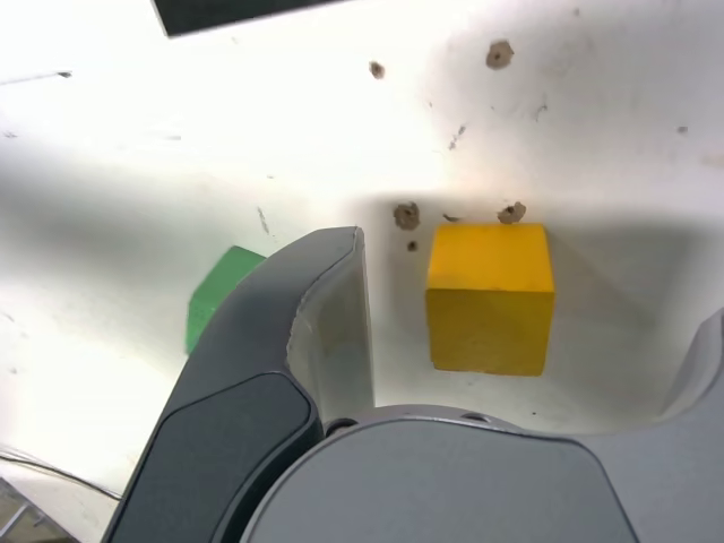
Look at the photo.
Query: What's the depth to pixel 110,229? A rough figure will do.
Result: Close to 22 centimeters.
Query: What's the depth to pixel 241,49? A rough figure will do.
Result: Close to 15 centimeters.
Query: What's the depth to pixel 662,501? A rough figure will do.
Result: Close to 5 centimeters.
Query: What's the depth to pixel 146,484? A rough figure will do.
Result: Close to 6 centimeters.
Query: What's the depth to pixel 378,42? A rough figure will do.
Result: Close to 14 centimeters.
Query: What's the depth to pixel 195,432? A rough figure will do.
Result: Close to 7 centimeters.
